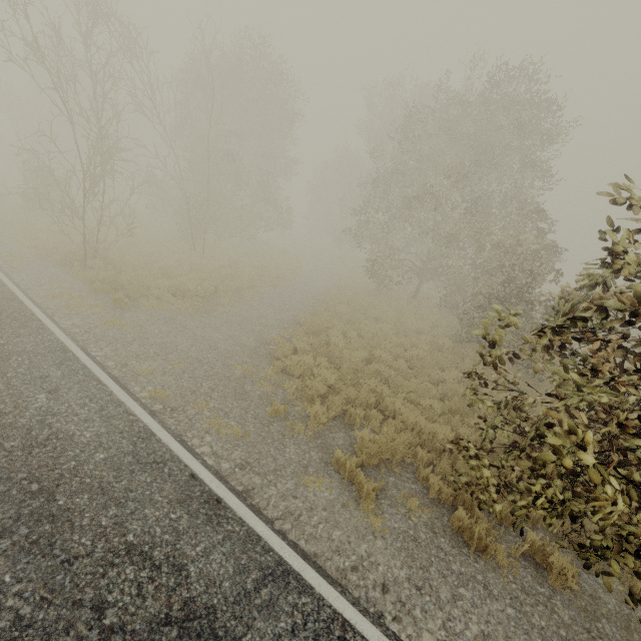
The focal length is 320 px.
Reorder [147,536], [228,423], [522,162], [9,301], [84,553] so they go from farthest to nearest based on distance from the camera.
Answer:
1. [522,162]
2. [9,301]
3. [228,423]
4. [147,536]
5. [84,553]

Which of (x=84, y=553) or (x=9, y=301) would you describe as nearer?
(x=84, y=553)

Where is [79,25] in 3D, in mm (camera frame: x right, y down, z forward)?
(-9365, -11468, 12461)

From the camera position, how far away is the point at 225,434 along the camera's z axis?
5.89 meters

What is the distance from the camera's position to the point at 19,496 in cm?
386

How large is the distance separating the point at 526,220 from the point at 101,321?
56.7 feet

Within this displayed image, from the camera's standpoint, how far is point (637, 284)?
6.84 feet

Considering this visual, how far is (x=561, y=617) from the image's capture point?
421cm

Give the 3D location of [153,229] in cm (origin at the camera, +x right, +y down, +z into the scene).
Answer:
(-1202, -654, 2311)

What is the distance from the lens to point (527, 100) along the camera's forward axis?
14.8 m

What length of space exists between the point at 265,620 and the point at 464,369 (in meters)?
10.0

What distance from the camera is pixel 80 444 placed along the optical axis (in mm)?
4781

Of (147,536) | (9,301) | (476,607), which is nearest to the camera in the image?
(147,536)

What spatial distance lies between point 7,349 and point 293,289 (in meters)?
12.6

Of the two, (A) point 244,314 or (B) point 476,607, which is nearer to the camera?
(B) point 476,607

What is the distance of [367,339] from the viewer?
1152 centimetres

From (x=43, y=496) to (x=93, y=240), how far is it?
1226 centimetres

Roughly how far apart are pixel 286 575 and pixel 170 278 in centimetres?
1310

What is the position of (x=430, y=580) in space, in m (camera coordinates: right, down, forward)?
(1.46, 3.47, 4.28)

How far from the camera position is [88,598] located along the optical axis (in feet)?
10.2

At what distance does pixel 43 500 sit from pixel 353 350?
28.7 feet

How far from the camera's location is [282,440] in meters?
6.16

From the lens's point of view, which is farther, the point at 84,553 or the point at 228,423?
the point at 228,423
